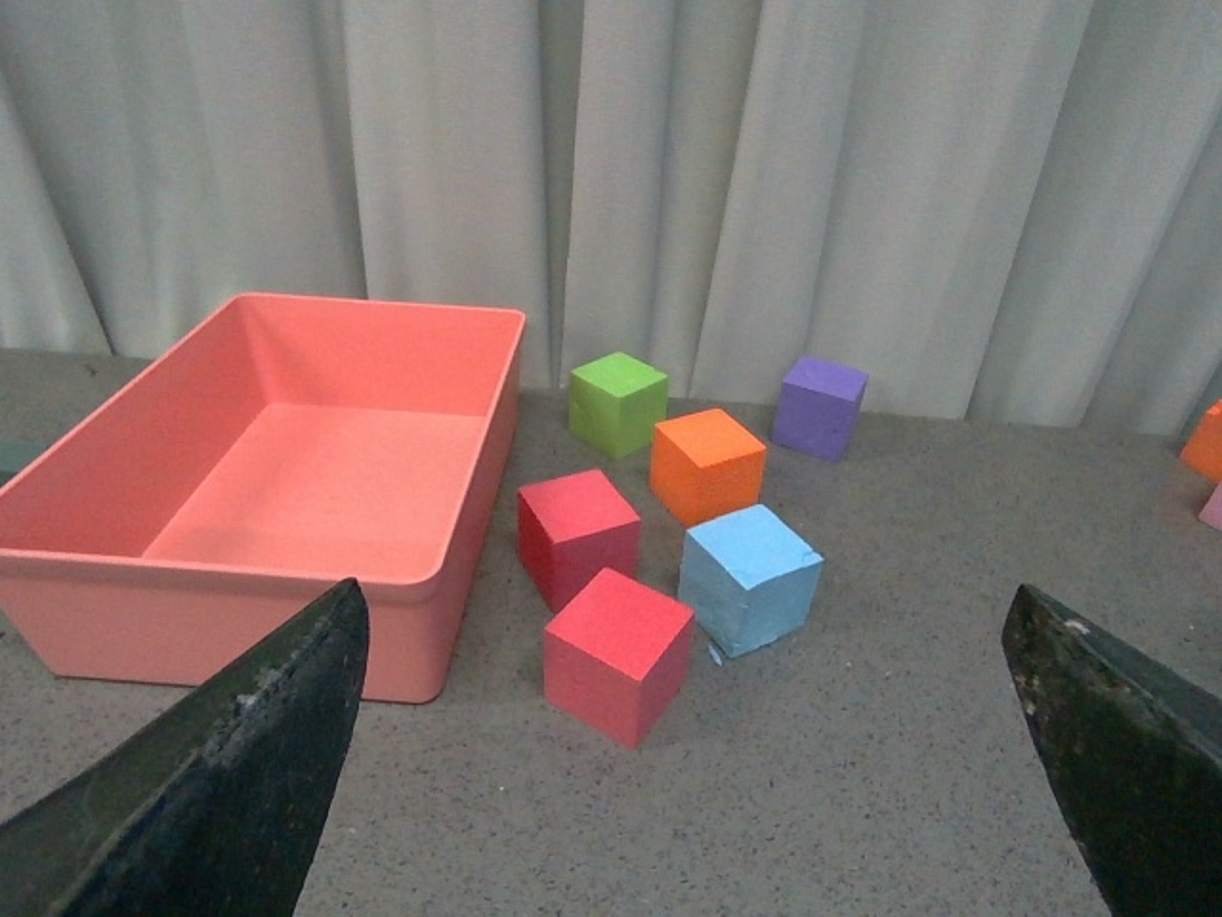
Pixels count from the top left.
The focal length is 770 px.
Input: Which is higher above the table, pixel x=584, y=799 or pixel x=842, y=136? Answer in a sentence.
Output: Of pixel x=584, y=799 and pixel x=842, y=136, pixel x=842, y=136 is higher.
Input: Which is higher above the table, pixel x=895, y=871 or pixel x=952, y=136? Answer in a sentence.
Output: The one that's higher is pixel x=952, y=136.
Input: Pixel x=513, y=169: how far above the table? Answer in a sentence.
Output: Relative to the table, the height of pixel x=513, y=169 is 20.2 cm.
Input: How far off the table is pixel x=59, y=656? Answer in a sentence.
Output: Pixel x=59, y=656 is 2.0 cm above the table.
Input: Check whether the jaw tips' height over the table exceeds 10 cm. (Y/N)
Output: Y
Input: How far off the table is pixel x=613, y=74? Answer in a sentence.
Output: Pixel x=613, y=74 is 28.0 cm above the table.
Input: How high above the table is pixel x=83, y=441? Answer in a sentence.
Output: Measured up from the table, pixel x=83, y=441 is at 9.8 cm.
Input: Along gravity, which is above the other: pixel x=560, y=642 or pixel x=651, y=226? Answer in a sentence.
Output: Of pixel x=560, y=642 and pixel x=651, y=226, pixel x=651, y=226 is higher.
